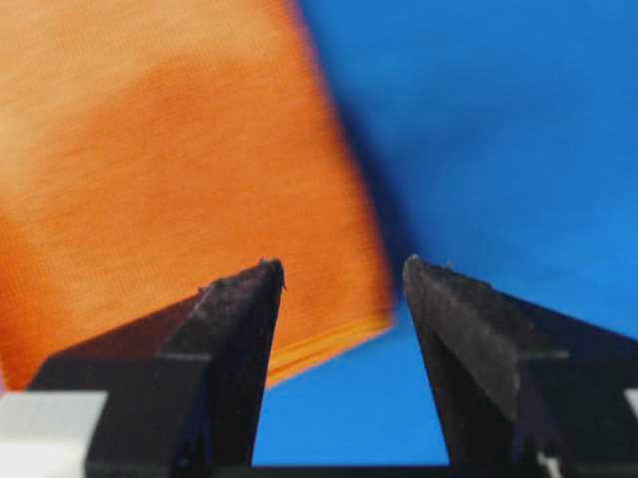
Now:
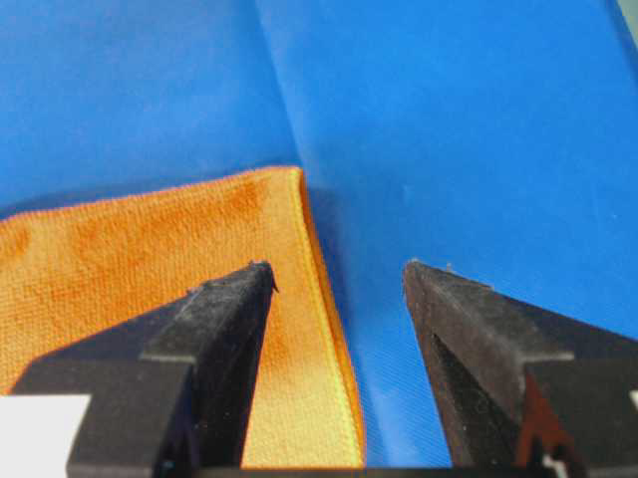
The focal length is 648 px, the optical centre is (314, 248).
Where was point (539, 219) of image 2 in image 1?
out of view
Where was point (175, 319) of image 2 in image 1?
on the gripper
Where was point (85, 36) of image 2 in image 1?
out of view
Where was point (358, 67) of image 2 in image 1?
out of view
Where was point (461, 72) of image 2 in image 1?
out of view
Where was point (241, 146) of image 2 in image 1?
out of view
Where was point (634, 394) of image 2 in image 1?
on the gripper
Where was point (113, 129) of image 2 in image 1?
out of view
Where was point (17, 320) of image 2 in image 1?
out of view
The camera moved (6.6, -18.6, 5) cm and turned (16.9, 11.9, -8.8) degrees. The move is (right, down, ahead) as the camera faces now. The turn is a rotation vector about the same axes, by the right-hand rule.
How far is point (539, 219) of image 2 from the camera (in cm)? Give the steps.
Same point in image 1: out of view, so can't triangulate
Estimated depth ≈ 28.7 cm
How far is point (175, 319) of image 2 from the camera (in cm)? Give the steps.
Same point in image 1: it moves with the camera, so can't triangulate
Estimated depth ≈ 10.7 cm
